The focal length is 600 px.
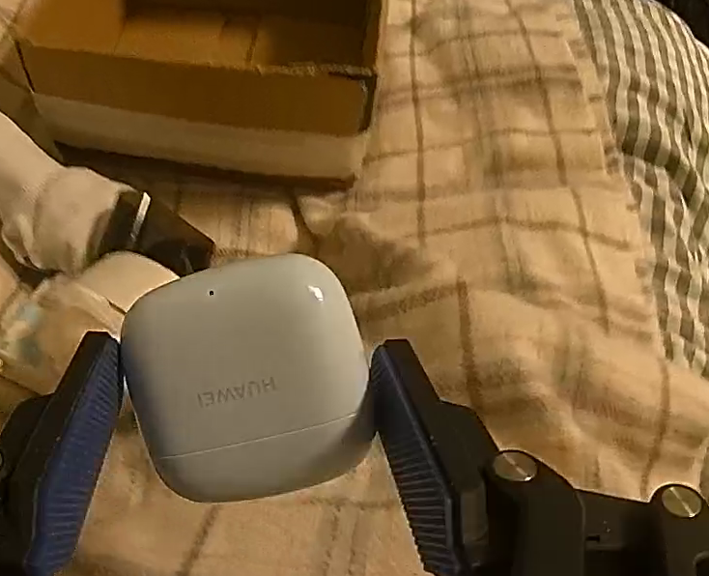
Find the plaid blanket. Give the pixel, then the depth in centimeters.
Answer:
[489, 224], 32.5 centimeters

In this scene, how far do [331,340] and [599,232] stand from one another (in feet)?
0.844

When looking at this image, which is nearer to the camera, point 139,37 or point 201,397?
point 201,397

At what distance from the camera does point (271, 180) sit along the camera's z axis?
1.250 ft

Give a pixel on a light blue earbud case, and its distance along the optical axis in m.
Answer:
[250,375], 0.105 m

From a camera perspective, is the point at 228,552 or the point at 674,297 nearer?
the point at 228,552

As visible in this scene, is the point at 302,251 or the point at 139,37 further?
the point at 139,37

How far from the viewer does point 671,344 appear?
11.30 inches

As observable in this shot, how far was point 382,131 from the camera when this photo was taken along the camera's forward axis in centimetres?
41.5

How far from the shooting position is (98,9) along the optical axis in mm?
387

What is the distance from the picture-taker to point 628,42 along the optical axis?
416 mm

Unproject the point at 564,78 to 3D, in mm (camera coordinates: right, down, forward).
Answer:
(156, -142, 392)

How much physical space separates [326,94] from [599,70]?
22.4 cm

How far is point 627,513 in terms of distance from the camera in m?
0.079

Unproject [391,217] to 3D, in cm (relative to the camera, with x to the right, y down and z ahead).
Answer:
(2.3, -4.1, 35.6)

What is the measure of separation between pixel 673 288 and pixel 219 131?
287 mm

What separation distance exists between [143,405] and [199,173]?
0.299 m

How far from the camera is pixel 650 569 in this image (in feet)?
0.219

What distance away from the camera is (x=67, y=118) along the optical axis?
13.07 inches
